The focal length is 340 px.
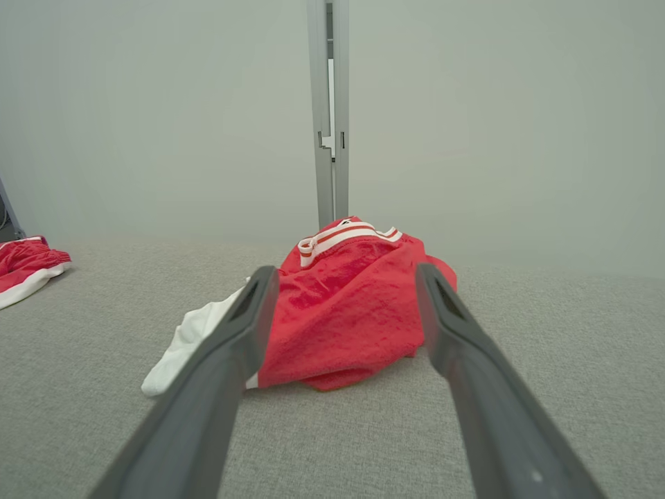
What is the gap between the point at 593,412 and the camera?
0.247 metres

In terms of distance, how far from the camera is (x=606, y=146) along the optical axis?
657 millimetres

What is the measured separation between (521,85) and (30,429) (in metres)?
0.845

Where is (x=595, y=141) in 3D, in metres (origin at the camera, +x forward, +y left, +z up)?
(0.657, -0.517, 0.213)

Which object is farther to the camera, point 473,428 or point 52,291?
point 52,291

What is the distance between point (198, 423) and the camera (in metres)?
0.062

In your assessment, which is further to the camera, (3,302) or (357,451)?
(3,302)

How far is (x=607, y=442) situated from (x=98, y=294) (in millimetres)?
511

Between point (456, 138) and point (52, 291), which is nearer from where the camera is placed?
point (52, 291)

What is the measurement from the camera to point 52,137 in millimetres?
920

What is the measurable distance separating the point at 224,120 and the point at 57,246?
433mm

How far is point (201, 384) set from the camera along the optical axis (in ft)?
0.224

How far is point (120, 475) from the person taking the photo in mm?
51

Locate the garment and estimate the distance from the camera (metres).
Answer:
(348, 312), 0.264 metres

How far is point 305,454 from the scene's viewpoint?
0.226m

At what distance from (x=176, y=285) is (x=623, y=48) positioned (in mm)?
837

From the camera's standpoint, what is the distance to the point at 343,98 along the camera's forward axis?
0.728m

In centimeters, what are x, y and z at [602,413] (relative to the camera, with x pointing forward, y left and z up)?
(24.5, -19.9, -12.1)
